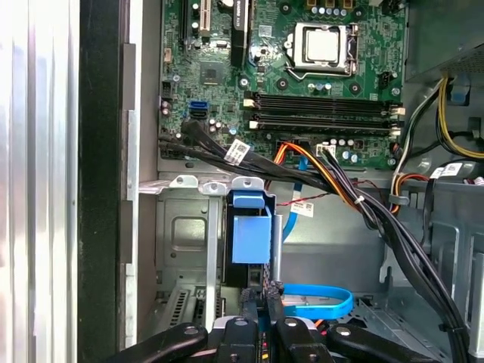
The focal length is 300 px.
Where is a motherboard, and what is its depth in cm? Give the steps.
Position in the image: (271, 72)
Endpoints: (160, 82), (401, 84)
Apparent size = √((401 - 160)² + (84 - 82)²) = 241 px
Actual size ≈ 24.4 cm
Distance from the camera = focal length · actual size / apparent size = 300 · 24.4 / 241 = 30.4 cm
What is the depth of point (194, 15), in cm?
28.7
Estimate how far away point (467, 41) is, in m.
0.23
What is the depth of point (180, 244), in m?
0.32
